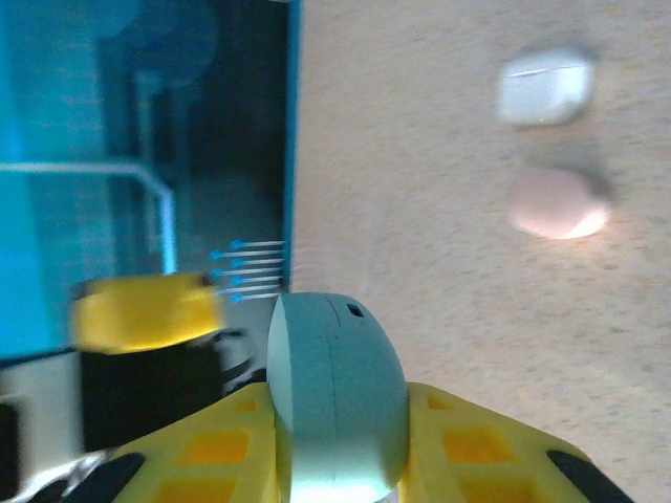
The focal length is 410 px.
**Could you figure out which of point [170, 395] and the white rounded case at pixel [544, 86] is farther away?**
white rounded case at pixel [544, 86]

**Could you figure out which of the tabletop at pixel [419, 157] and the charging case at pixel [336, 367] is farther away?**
tabletop

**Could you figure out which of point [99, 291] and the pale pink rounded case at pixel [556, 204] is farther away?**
pale pink rounded case at pixel [556, 204]

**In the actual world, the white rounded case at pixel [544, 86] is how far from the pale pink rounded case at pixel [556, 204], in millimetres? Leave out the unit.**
72

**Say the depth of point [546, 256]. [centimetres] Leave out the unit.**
27.5

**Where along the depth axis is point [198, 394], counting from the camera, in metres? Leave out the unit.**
0.204

